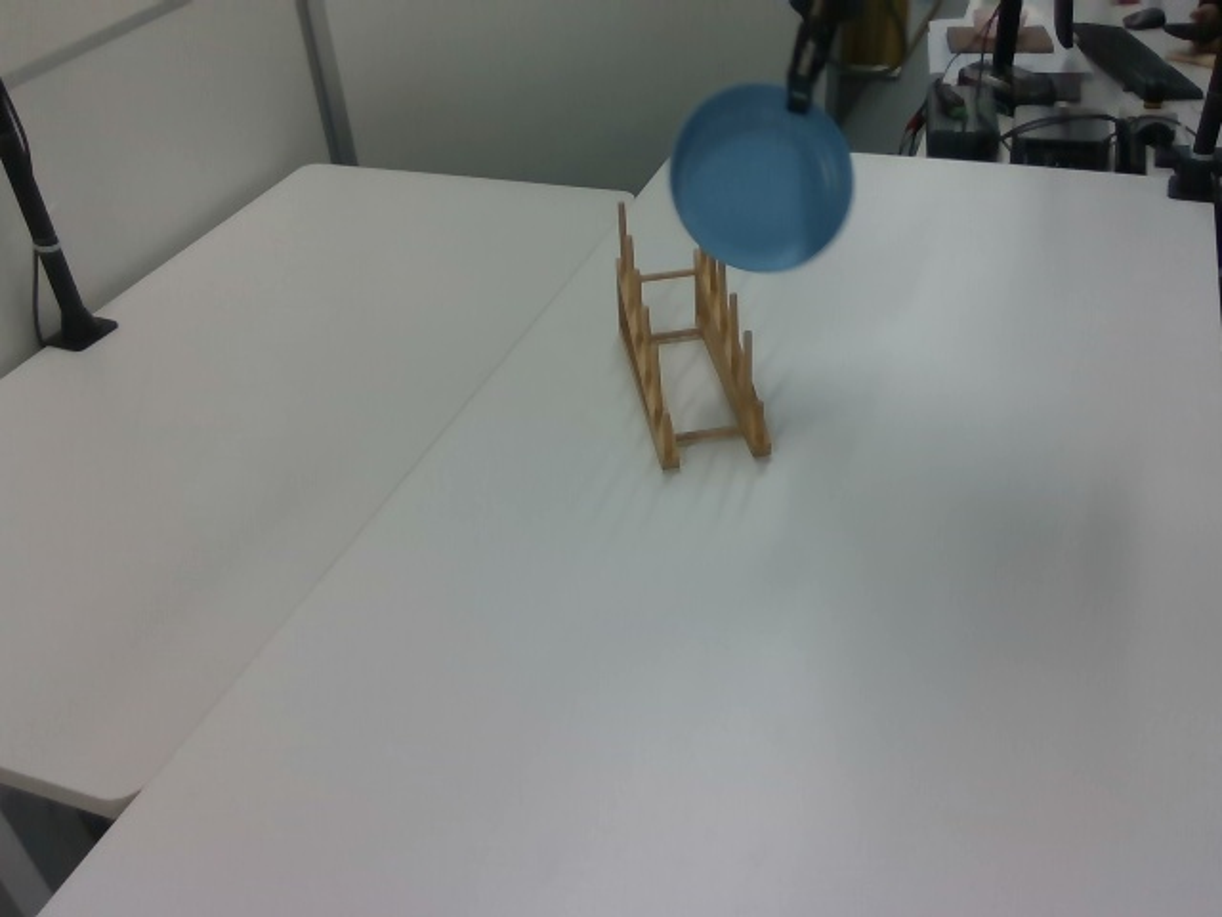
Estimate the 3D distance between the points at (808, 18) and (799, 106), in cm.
12.2
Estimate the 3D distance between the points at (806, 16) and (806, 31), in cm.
1.5
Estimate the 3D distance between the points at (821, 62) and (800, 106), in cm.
6.1
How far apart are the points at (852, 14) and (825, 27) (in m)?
0.027
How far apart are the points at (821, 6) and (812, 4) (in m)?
0.009
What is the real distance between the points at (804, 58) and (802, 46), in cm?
1.1
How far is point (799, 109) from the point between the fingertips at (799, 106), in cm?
1.8
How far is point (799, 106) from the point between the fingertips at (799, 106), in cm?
1.9
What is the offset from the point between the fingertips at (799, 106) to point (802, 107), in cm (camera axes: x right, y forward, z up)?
0.1, -2.0, -0.8
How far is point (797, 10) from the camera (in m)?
1.087
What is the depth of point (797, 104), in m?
1.194
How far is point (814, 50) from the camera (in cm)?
110.6
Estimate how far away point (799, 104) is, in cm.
119.1
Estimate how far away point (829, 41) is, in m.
1.116
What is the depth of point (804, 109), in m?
1.203
